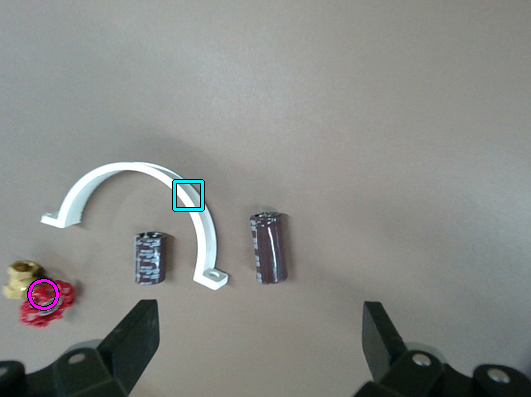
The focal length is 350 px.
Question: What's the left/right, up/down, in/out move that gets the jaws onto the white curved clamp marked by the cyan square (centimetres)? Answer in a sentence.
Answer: You'd move 7.7 centimetres to the left, 4.2 centimetres up and 16.2 centimetres forward.

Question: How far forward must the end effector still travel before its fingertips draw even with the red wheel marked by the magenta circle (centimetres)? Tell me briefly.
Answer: 17.6 centimetres from the fingertips.

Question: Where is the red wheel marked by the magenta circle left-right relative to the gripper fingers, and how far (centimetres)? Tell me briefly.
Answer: Approximately 23.0 centimetres to the left.

